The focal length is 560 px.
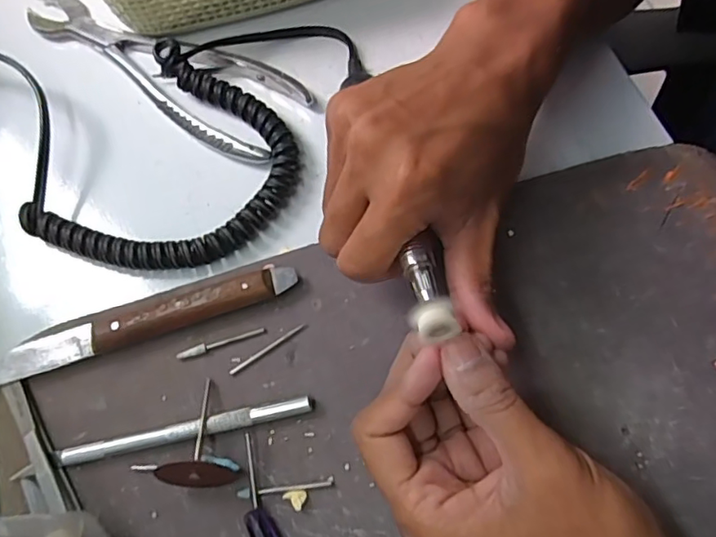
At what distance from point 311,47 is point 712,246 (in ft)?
0.813

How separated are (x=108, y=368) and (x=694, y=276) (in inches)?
11.53

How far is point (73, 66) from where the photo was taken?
34.8cm

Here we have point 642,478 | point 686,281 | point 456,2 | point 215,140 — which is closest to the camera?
point 642,478

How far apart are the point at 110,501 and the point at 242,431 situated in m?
0.066

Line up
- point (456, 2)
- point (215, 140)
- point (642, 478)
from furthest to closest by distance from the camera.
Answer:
1. point (456, 2)
2. point (215, 140)
3. point (642, 478)

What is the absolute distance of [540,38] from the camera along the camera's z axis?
0.260 m

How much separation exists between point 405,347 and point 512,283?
0.083m

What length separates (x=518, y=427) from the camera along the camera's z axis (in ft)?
0.646

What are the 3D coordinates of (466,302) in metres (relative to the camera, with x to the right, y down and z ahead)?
(0.043, 0.014, 0.225)

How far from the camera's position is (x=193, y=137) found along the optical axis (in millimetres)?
319

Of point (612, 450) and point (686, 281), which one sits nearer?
point (612, 450)

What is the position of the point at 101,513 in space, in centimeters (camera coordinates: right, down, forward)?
(-11.7, 11.2, 25.7)

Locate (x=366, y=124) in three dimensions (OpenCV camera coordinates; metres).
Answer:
(0.003, -0.056, 0.218)

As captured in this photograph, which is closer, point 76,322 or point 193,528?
point 193,528

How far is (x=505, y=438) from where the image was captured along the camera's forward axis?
19.7cm

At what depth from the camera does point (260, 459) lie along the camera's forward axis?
26.0cm

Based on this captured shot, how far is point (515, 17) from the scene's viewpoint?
10.25 inches

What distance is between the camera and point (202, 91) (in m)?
0.327

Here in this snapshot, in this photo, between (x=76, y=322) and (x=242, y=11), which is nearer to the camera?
(x=76, y=322)

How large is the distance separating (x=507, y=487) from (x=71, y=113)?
0.322 meters

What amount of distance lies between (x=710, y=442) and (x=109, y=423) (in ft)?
0.908

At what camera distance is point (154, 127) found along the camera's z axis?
32.8cm
